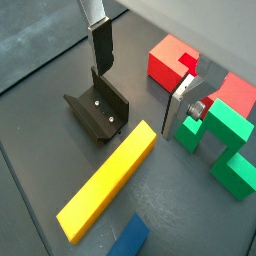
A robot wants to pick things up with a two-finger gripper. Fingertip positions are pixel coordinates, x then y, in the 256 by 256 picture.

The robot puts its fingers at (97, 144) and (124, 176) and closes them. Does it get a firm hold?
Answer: No

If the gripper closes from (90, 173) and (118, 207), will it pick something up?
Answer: Yes

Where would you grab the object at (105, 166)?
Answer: [[99, 162], [126, 199]]

